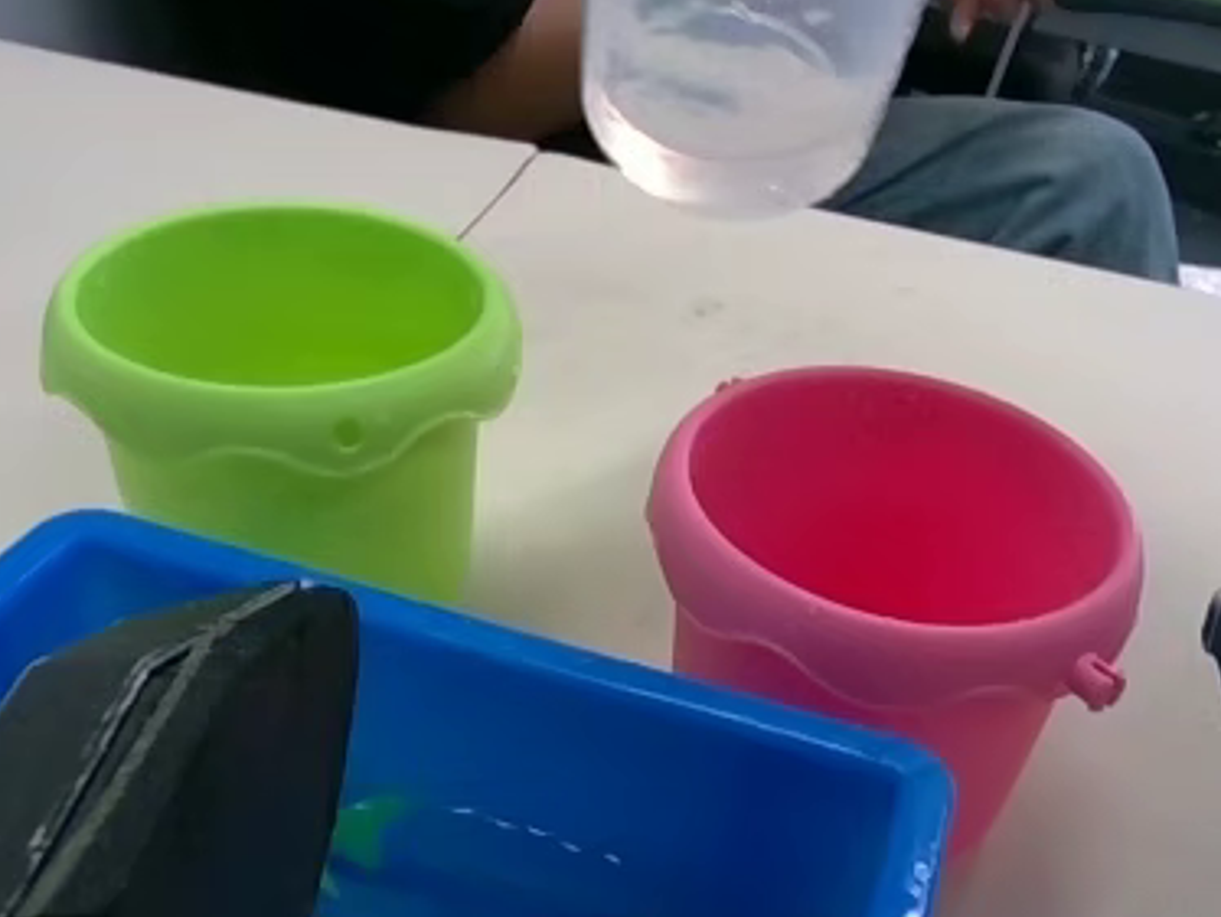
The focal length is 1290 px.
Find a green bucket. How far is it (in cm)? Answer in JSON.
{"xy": [321, 432], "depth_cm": 31.4}
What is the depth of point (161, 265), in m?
0.36
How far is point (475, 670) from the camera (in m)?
0.28
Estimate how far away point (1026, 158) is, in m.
0.96
